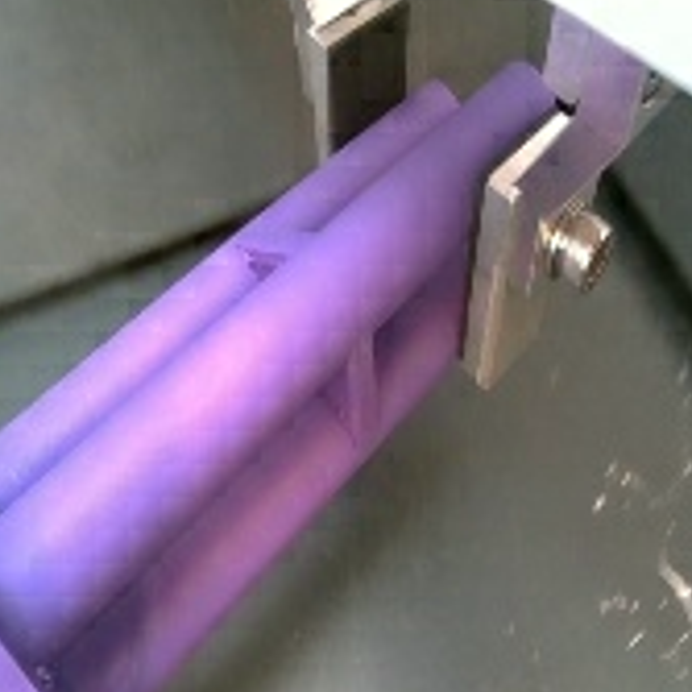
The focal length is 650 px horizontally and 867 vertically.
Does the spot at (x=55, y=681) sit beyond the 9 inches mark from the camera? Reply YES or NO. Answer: NO
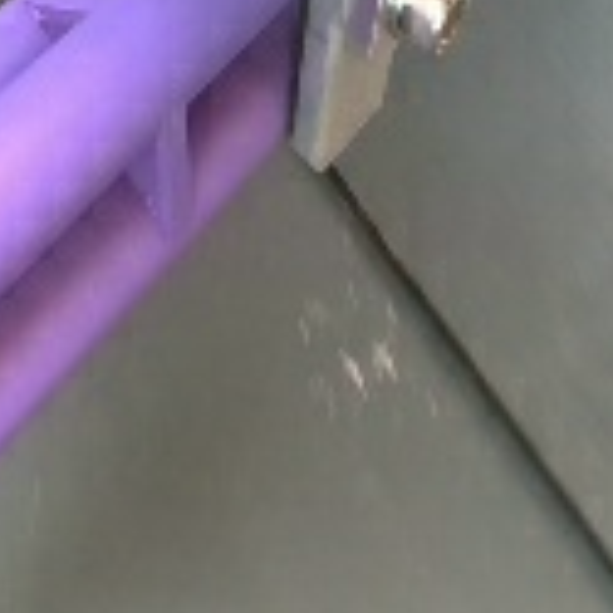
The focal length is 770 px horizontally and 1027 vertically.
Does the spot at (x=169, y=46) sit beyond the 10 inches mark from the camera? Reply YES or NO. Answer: NO
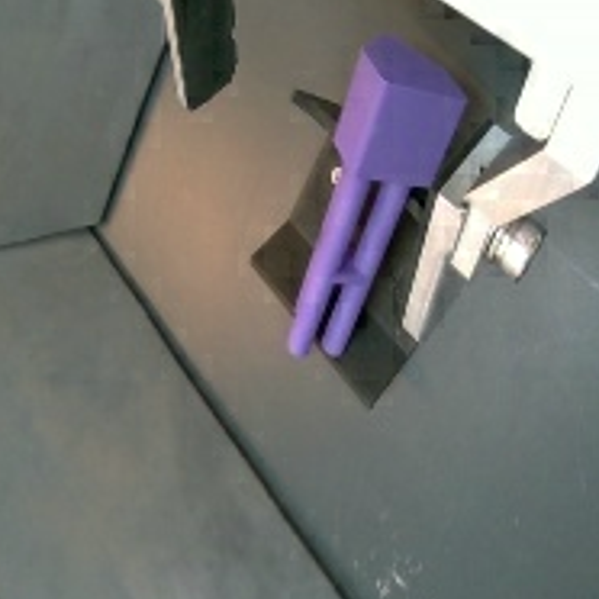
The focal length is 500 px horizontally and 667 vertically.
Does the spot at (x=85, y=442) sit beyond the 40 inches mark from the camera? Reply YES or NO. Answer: NO
